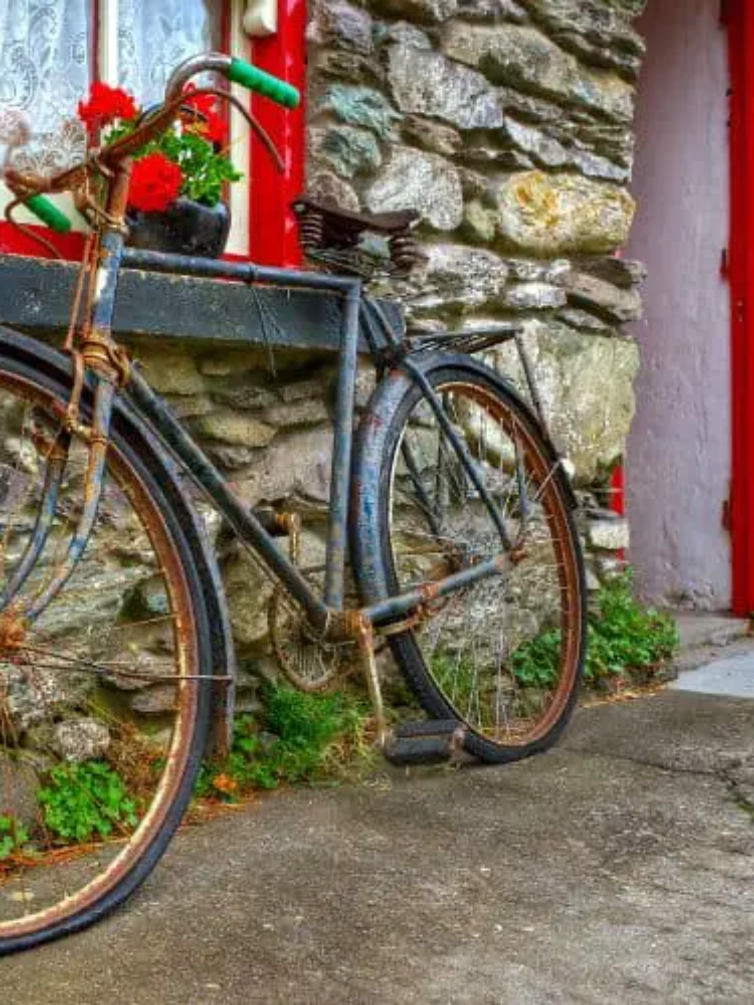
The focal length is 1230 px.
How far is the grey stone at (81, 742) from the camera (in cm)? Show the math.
Edges: (52, 738), (110, 738)
Actual size ≈ 11.7 cm
Size in the image = 110 - 52 = 58 px
Distance = focal length · actual size / size in the image = 1230 · 11.7 / 58 = 248.1 cm
